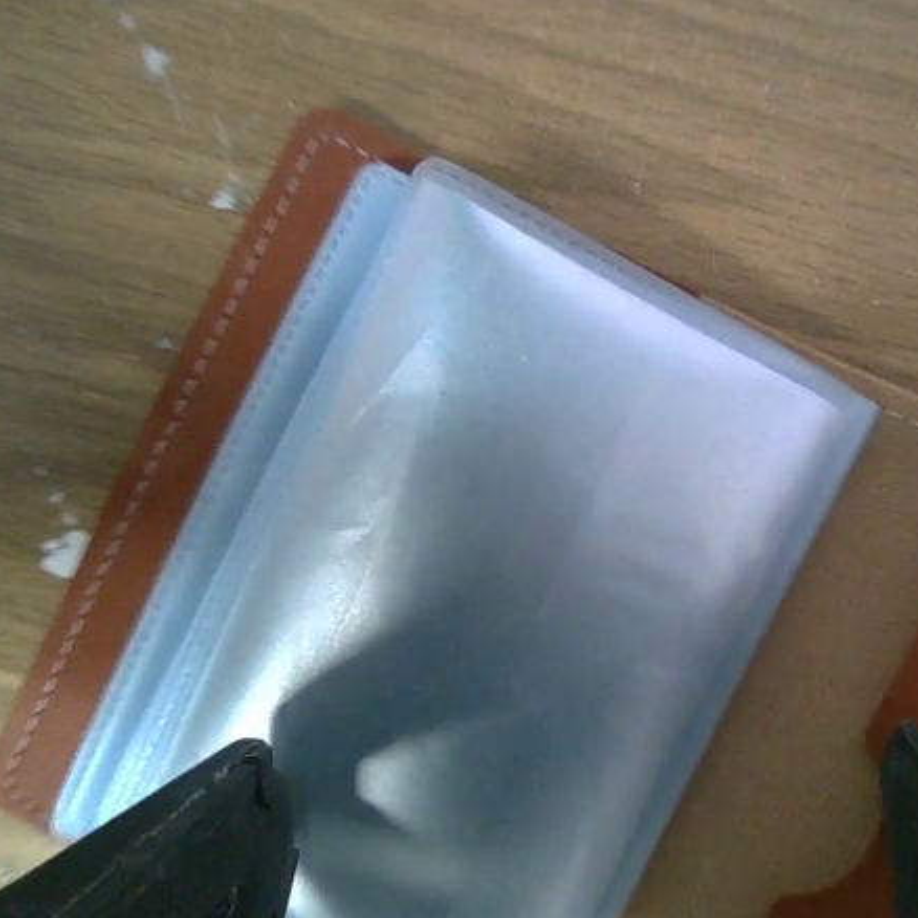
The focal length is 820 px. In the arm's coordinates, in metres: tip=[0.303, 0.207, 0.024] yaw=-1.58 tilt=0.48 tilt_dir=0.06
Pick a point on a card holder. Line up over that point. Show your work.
Card holder: at (122, 703)
Where the gripper would land: (589, 765)
Offset right in the image ≈ -0.065 m
Offset up in the image ≈ 0.005 m
Image right, in the arm's axes = (cos(yaw), sin(yaw)) = (cos(-1.58), sin(-1.58)) = (-0.009, -1.000)
Image up, in the arm's axes = (-sin(yaw), cos(yaw)) = (1.000, -0.009)
Move = offset right × image right + offset up × image up = -0.065 × (-0.009, -1.000) + 0.005 × (1.000, -0.009) = (0.006, 0.065) m
Goal = tip + move = (0.303, 0.207) + (0.006, 0.065) = (0.309, 0.272) m
Distance to move = √(0.006² + 0.065²) = 0.065 m
Already lined up (within 0.02 m)? 0.065 ≥ 0.02, so no
